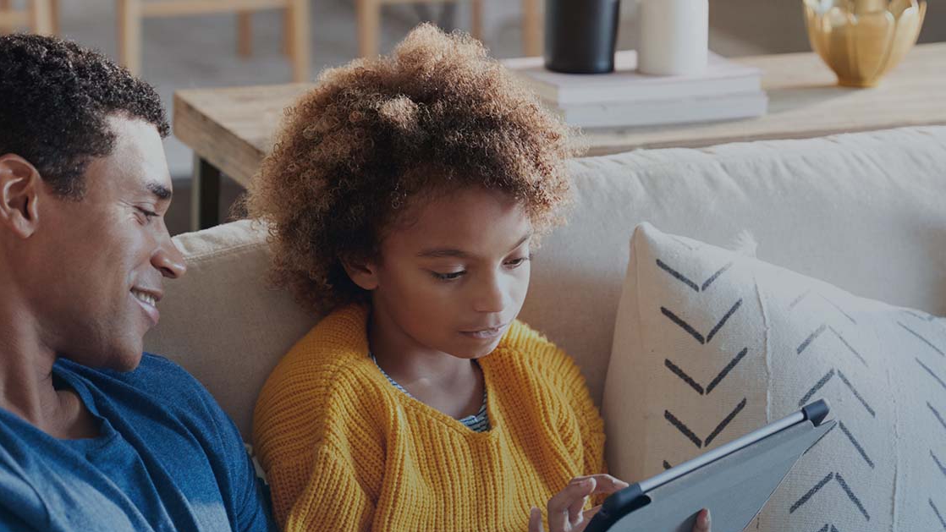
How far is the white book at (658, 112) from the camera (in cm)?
287.9
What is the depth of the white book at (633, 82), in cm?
288.0
